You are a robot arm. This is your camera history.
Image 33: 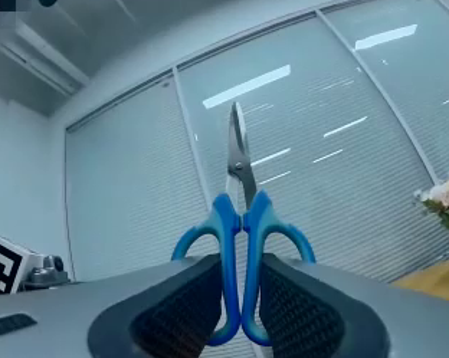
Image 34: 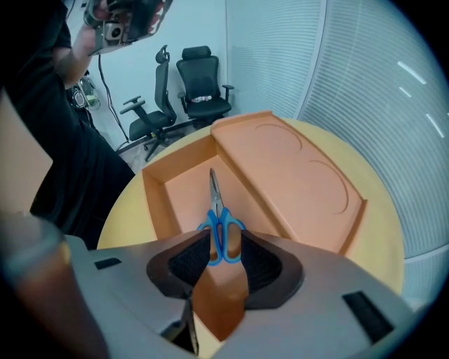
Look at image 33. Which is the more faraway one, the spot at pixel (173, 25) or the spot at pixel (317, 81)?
the spot at pixel (173, 25)
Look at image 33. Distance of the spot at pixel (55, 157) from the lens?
61 inches
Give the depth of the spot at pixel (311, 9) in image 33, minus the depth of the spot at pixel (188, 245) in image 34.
44 inches
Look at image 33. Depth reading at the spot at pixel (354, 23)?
43 inches
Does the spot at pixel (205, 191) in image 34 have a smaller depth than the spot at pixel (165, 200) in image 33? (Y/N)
Y
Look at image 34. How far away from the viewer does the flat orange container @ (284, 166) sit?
5 inches
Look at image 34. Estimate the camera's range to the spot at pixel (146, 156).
48 inches
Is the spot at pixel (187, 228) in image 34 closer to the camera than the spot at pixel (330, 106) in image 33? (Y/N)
Y
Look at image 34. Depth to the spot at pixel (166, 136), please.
46 inches
